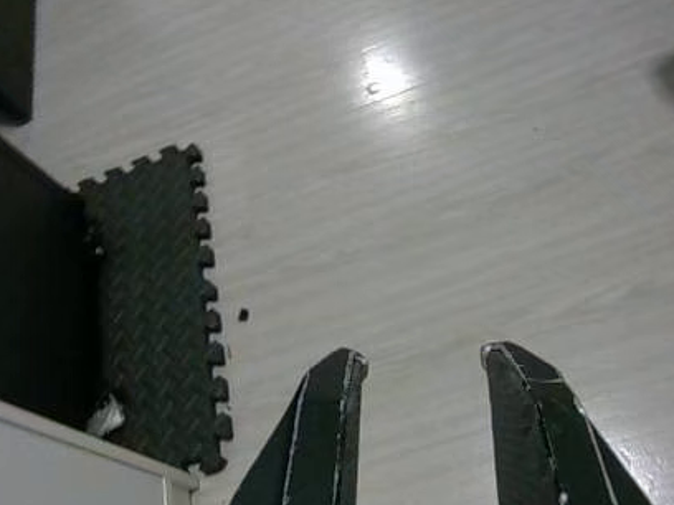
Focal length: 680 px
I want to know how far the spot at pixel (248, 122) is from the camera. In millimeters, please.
The spot at pixel (248, 122) sits about 1148 millimeters away.

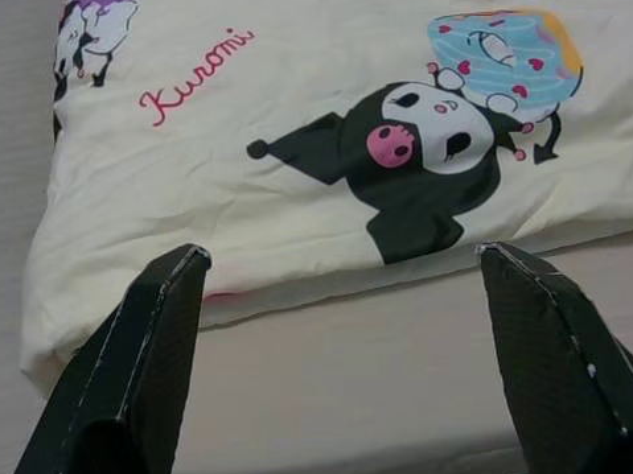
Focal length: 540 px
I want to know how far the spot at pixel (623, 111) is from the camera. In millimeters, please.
The spot at pixel (623, 111) sits about 440 millimeters away.

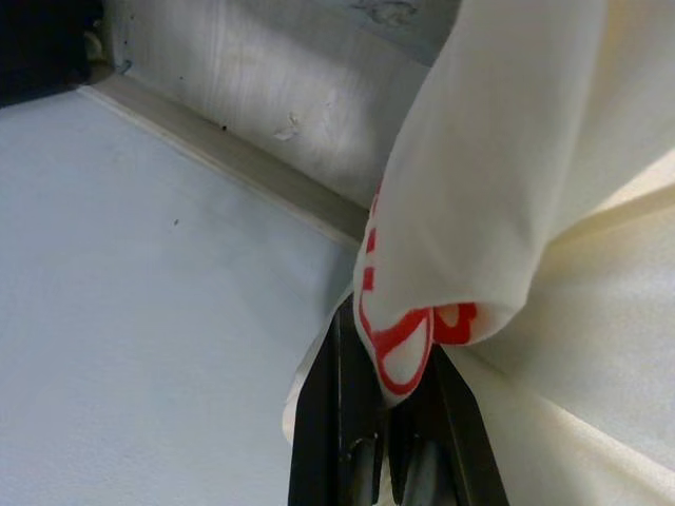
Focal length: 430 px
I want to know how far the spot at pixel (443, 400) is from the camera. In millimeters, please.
The spot at pixel (443, 400) sits about 70 millimeters away.

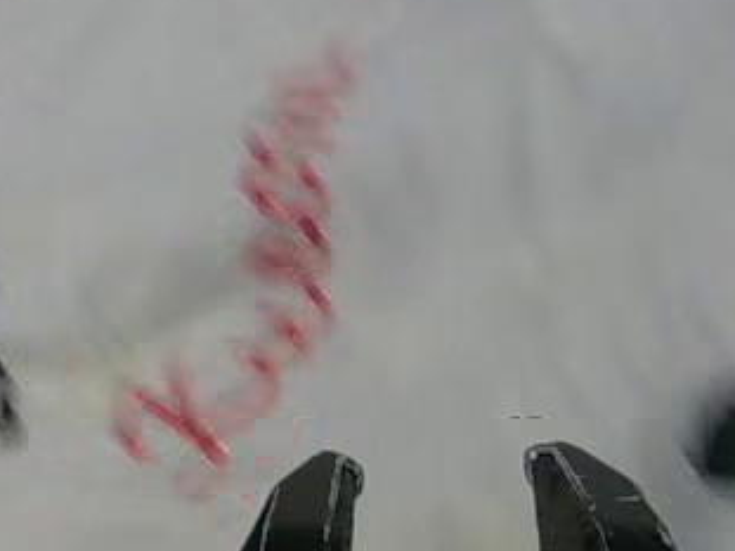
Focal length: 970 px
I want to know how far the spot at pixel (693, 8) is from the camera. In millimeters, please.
The spot at pixel (693, 8) sits about 204 millimeters away.

